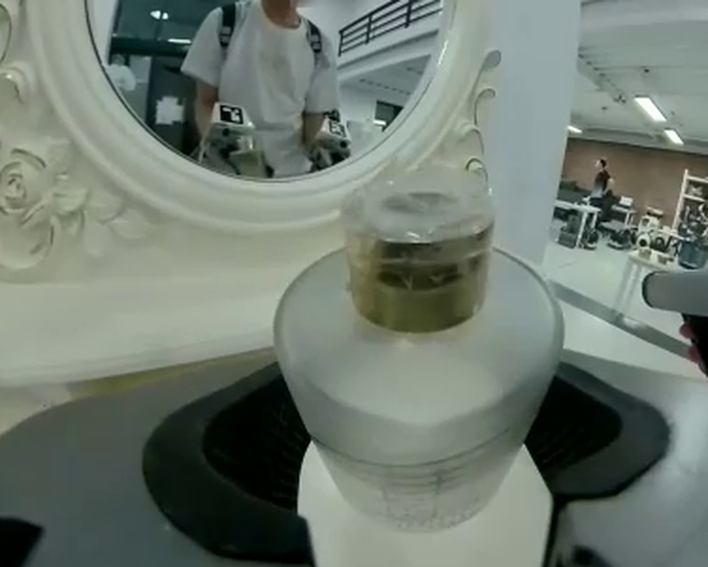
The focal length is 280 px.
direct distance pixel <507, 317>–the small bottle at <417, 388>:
34 mm
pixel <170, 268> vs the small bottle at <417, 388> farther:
Pixel <170, 268>
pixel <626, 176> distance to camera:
3858 mm
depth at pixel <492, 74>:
312 mm
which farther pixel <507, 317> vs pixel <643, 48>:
Pixel <643, 48>
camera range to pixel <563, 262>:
3378 mm
